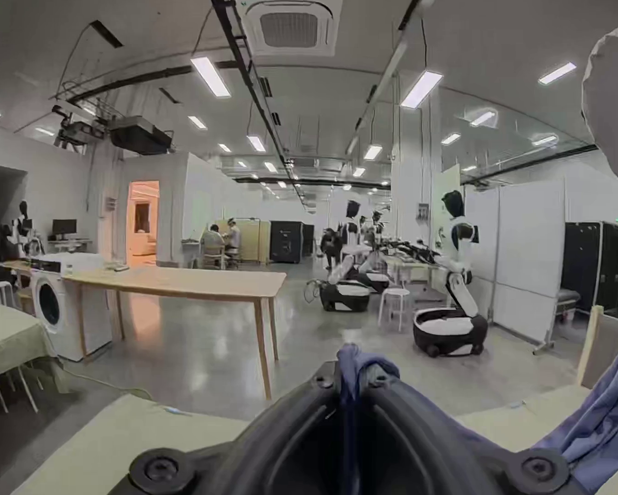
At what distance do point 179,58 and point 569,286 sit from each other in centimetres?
865.0

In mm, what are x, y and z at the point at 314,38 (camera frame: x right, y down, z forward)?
(-26, -2323, 2316)

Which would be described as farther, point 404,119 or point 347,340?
point 404,119

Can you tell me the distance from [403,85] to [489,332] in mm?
5575

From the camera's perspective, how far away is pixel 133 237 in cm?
657.4

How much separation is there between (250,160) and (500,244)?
25.779 feet

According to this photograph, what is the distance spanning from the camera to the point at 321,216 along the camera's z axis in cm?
834.7

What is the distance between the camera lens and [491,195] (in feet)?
9.206

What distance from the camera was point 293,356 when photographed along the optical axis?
2.251m

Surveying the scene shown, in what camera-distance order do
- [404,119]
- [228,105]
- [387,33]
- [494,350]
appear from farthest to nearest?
[228,105], [404,119], [387,33], [494,350]

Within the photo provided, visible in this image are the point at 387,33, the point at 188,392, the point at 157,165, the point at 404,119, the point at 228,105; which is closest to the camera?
the point at 188,392

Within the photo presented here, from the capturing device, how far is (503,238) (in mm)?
2561

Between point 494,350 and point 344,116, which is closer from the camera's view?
point 494,350

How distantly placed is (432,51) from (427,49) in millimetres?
126

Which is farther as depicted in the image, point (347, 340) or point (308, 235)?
point (308, 235)

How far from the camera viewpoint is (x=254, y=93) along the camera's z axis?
430.5cm

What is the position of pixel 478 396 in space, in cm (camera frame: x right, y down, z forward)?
(116.3, 107.3, 136.9)

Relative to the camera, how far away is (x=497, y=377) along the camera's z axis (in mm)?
1553

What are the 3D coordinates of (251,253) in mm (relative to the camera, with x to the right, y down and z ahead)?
(-1748, 185, 7869)

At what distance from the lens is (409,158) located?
538.2cm

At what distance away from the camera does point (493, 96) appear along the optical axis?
5020 millimetres

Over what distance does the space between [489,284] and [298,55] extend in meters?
6.039

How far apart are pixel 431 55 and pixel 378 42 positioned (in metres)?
1.241
